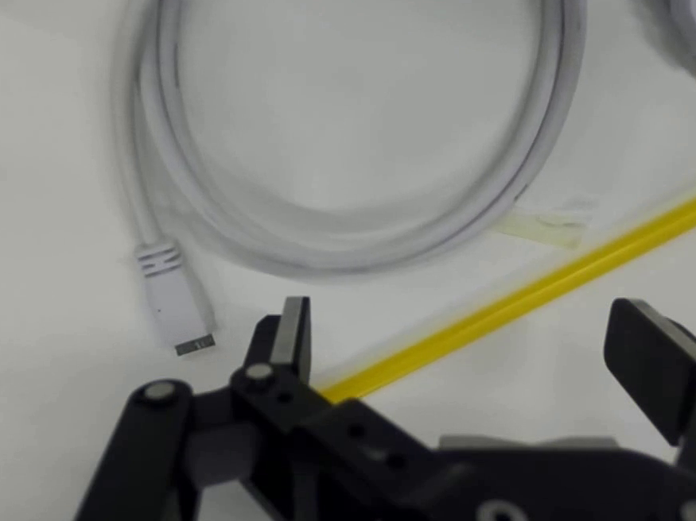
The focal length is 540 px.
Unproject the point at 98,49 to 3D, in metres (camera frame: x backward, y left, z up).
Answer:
(-0.141, 0.065, 0.055)

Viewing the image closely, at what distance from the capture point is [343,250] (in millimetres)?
170

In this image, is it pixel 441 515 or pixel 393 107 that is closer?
pixel 441 515

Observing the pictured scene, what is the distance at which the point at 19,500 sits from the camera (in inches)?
7.66

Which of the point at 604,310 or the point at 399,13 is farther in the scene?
the point at 604,310

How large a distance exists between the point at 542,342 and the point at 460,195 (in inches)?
2.54

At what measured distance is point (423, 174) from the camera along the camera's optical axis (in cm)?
16.4

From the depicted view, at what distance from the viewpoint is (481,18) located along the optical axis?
0.15 m

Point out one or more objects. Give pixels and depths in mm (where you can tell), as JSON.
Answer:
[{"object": "coiled white cable", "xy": [559, 69]}, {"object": "thin yellow stick", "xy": [523, 297], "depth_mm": 184}]

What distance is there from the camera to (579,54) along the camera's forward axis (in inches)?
6.02

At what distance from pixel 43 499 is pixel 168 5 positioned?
0.567ft

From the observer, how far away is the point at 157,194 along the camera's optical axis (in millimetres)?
158

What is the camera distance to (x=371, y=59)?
150 millimetres

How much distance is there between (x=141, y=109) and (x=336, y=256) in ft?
0.23

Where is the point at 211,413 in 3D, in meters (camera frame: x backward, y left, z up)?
(-0.111, 0.028, -0.031)

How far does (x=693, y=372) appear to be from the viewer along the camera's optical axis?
11.9 centimetres

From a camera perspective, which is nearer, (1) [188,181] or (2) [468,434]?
(1) [188,181]
